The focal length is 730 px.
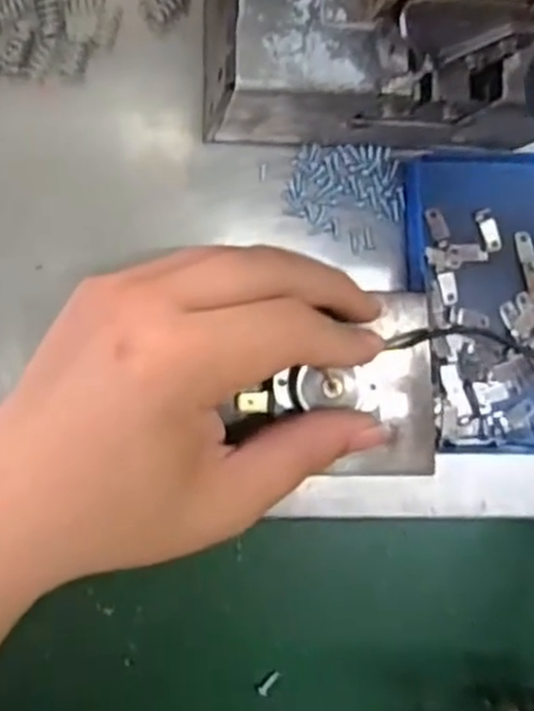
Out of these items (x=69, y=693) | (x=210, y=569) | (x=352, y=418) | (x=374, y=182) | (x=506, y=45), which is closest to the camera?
(x=506, y=45)

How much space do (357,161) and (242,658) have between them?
23.2 centimetres

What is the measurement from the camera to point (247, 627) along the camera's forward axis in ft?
1.229

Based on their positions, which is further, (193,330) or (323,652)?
(323,652)

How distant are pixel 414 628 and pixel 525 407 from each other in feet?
0.404

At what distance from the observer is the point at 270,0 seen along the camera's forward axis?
208 mm

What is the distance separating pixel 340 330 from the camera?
0.243m

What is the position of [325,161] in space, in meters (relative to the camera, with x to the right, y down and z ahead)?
(0.024, -0.080, 0.294)

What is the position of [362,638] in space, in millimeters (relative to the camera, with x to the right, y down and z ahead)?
(40, 123, 374)

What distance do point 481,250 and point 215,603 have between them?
0.204 metres

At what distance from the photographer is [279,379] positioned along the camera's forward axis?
10.28 inches

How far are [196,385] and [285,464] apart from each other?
5.1cm

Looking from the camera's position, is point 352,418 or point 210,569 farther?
point 210,569

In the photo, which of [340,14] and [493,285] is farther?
[493,285]

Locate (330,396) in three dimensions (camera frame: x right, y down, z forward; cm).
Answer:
(2.0, 1.1, 25.4)

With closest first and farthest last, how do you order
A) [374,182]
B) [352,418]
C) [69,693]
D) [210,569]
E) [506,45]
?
[506,45] → [352,418] → [374,182] → [69,693] → [210,569]

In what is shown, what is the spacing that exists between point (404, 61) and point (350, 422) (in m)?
0.118

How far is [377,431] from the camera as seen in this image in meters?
0.257

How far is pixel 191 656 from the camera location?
365 mm

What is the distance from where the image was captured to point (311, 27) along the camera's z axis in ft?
0.690

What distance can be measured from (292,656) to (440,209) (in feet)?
0.704

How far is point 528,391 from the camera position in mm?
309

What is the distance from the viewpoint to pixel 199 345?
212 mm
